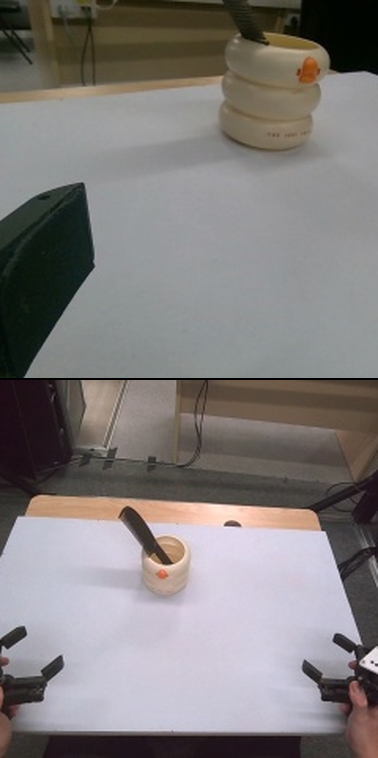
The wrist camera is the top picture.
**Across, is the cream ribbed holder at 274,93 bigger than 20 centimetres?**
No

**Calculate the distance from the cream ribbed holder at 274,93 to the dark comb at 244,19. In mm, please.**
70 millimetres

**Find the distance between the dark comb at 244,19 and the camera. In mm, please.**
303 millimetres

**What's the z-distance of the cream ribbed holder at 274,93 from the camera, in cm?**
32 centimetres

